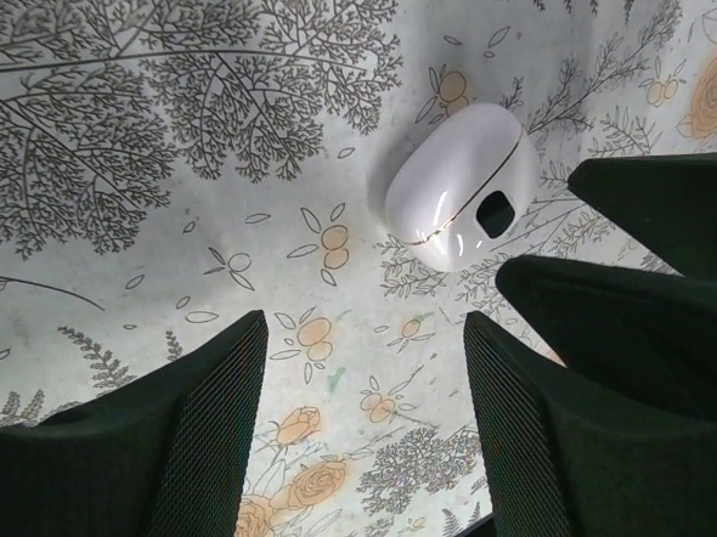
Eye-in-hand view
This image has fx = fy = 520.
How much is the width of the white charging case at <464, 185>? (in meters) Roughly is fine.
0.05m

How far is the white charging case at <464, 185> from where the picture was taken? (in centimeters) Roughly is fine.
16cm

